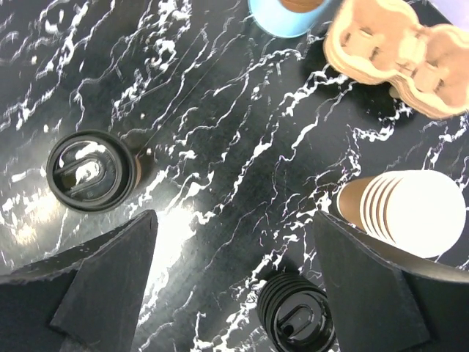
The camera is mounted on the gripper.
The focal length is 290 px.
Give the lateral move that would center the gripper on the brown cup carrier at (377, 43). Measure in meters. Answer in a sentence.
The side offset from the fingertips to the brown cup carrier at (377, 43) works out to 0.20 m to the right.
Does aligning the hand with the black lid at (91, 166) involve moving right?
no
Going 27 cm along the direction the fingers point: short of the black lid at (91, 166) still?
no
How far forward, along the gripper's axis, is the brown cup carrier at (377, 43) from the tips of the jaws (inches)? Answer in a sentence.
Counting only the direction the gripper points, the brown cup carrier at (377, 43) is ahead of the jaw tips by 13 in.
